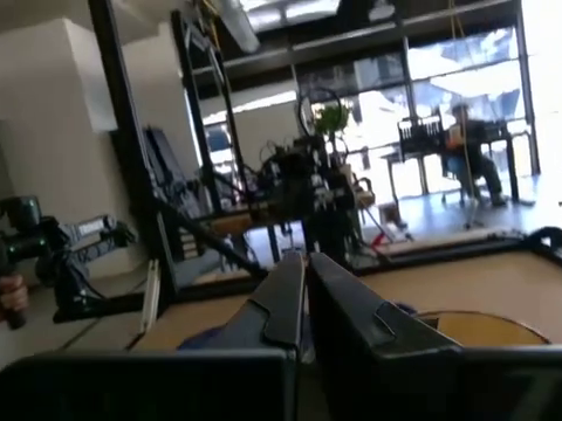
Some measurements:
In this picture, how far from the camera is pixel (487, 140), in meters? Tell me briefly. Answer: 4.66 meters from the camera.
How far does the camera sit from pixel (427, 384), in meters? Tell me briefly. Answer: 0.04 meters or so.
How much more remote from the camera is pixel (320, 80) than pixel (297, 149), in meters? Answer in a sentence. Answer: Pixel (320, 80) is 4.42 meters farther back.
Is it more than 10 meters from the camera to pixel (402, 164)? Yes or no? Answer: no
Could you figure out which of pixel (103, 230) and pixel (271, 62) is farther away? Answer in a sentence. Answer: Pixel (271, 62) is deeper.
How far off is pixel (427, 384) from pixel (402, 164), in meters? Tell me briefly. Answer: About 5.20 meters apart.
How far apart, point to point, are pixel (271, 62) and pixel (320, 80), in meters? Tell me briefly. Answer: Straight line: 0.71 meters.
